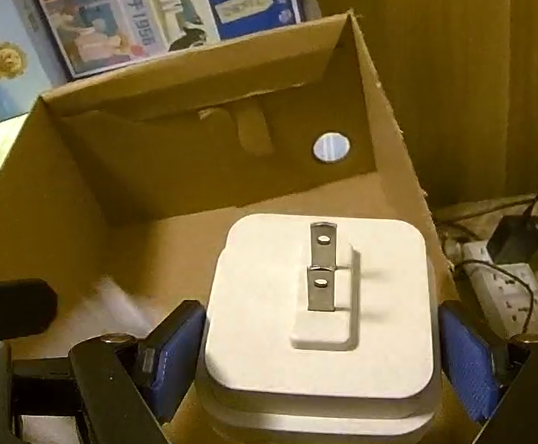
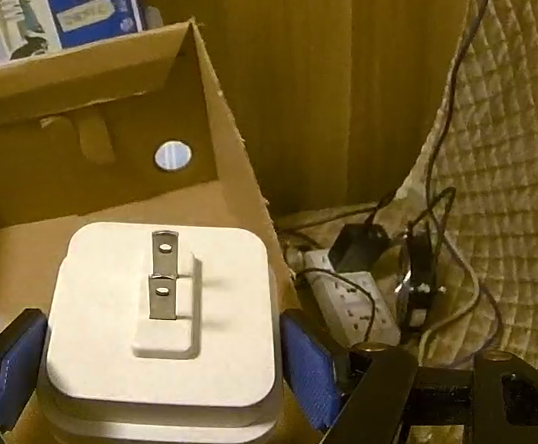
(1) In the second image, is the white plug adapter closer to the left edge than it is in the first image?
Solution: yes
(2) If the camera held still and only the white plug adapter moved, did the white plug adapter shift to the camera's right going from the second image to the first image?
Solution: yes
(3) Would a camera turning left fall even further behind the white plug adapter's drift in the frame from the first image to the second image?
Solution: no
